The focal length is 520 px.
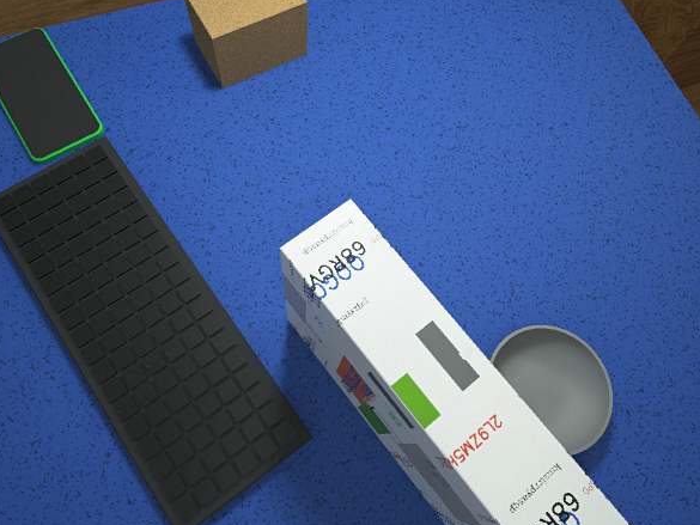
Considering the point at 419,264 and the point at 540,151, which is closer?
the point at 419,264

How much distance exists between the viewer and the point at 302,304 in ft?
1.20

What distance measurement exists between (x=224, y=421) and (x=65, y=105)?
1.187 ft

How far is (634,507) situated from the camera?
461 millimetres

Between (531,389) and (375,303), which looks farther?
(531,389)

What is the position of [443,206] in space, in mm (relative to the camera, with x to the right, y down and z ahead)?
(96, -58, 540)

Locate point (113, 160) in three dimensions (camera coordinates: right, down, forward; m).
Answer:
(-0.233, -0.100, 0.510)

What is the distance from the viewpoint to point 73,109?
20.91 inches

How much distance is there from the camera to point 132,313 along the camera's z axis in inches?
18.15

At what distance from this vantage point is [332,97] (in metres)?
0.57

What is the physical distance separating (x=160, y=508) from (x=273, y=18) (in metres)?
0.45

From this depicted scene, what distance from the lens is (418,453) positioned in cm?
34.2

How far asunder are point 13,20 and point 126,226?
1.43 metres

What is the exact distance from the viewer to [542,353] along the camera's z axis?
19.37 inches

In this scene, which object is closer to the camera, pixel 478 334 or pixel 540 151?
pixel 478 334

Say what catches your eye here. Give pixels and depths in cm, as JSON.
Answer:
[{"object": "box", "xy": [247, 23], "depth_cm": 50.2}, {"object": "keyboard", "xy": [146, 334], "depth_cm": 45.6}, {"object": "phone", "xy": [40, 95], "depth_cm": 53.3}, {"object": "bowl", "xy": [558, 383], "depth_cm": 48.7}]

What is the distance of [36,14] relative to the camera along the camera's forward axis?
150.7cm

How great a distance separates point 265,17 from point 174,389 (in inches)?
14.11
